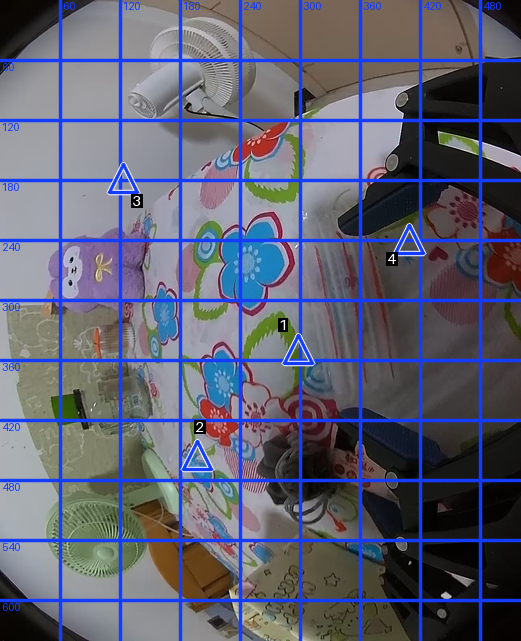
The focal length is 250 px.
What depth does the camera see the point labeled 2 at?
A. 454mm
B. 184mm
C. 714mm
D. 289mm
D. 289mm
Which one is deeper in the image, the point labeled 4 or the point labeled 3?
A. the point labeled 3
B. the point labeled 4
A. the point labeled 3
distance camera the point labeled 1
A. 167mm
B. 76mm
A. 167mm
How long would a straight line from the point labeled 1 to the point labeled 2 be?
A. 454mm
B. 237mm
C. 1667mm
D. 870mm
B. 237mm
